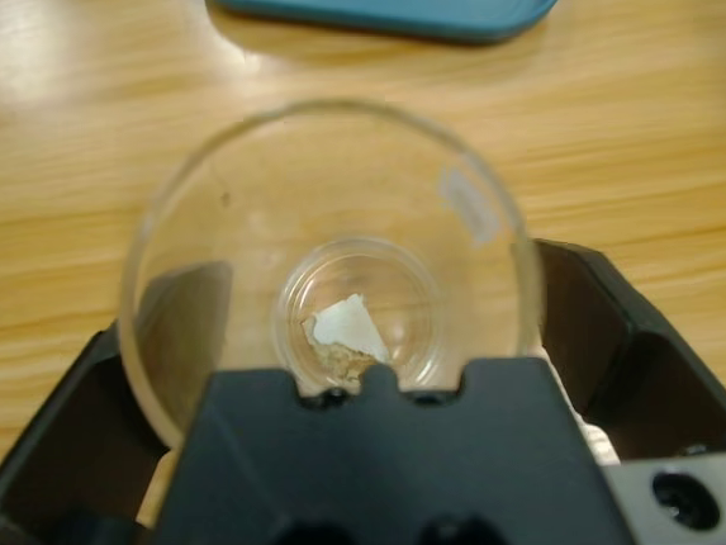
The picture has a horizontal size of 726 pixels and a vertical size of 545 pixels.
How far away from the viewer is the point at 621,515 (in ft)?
0.128

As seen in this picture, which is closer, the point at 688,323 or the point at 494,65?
the point at 688,323

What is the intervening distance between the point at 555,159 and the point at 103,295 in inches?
7.57

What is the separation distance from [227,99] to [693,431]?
18.9 cm

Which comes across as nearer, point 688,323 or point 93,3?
point 688,323

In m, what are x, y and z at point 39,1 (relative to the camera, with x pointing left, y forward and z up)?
(0.160, 0.187, 0.134)

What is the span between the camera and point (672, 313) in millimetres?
139

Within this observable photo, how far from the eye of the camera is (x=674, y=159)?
0.500 feet

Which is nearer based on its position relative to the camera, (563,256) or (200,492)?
(200,492)

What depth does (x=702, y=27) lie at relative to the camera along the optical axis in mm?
165

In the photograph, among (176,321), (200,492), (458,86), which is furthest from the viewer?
(458,86)

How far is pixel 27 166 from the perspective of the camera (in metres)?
0.168

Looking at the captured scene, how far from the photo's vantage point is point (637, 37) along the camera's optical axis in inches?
6.51

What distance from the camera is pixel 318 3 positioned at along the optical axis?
0.537 ft

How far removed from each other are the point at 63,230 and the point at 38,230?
1.1 centimetres

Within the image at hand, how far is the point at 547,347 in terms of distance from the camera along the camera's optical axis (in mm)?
99

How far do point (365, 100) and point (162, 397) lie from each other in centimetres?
13.8

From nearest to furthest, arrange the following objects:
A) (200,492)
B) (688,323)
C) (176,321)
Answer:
(200,492), (176,321), (688,323)

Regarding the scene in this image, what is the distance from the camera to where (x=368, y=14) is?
0.533ft

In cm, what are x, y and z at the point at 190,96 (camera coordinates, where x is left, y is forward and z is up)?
(7.6, 17.0, 7.7)

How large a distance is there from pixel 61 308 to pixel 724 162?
27.8 cm

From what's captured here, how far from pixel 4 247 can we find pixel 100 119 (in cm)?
6.8

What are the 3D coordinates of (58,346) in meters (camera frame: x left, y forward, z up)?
(0.120, 0.150, -0.029)
